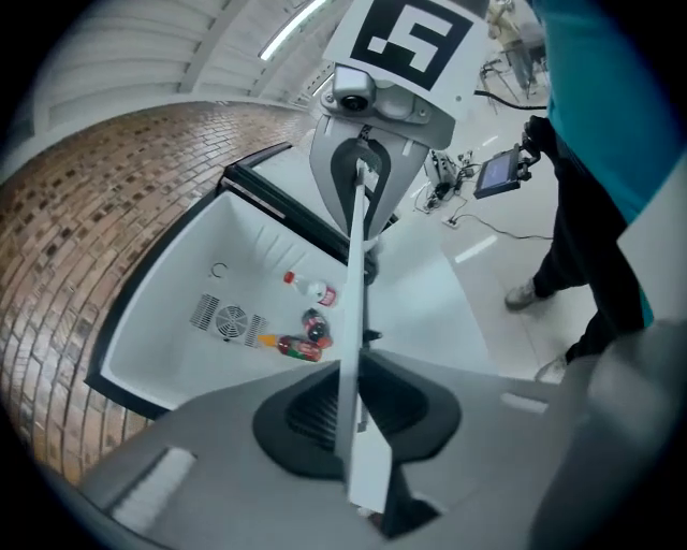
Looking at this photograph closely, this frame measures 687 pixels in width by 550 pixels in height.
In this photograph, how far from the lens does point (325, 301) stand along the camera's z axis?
455mm

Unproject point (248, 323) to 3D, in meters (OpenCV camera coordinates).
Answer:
(-0.257, 0.136, 0.383)

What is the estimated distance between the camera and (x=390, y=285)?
45.5 cm

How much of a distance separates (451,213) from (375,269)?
1262 millimetres

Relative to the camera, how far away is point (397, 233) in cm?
54.3

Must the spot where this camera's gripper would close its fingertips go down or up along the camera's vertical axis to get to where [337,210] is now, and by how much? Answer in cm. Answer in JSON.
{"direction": "up", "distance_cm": 11.1}

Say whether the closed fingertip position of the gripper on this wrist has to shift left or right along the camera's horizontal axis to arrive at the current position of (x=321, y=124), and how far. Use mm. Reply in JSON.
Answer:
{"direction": "left", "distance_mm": 27}

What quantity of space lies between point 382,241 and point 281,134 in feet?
6.837

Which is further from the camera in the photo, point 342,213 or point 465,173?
point 465,173

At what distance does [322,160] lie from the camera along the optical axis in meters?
0.121

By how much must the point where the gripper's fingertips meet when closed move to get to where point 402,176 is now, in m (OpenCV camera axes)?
(0.038, -0.131, 0.005)

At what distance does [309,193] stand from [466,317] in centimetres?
47.4

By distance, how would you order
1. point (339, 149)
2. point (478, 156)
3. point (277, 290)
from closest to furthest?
1. point (339, 149)
2. point (277, 290)
3. point (478, 156)

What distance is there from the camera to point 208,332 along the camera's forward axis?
0.303 meters

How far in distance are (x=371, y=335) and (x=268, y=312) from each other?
0.300 metres

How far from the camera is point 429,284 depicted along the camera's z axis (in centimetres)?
37.2

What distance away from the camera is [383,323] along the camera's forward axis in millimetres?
399

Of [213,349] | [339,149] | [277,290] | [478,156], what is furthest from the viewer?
[478,156]

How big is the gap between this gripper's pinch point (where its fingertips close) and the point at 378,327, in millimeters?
318

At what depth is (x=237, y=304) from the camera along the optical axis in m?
0.385

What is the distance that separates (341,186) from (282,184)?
0.926 ft

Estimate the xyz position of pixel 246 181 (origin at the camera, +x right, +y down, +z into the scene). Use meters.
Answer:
(-0.200, -0.186, 0.272)

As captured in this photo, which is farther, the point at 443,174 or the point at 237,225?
the point at 443,174

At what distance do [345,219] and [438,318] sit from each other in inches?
11.74

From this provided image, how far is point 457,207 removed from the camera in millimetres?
1224

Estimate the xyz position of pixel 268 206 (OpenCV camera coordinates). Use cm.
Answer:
(-16.7, -14.4, 32.0)

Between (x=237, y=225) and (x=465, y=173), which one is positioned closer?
(x=237, y=225)
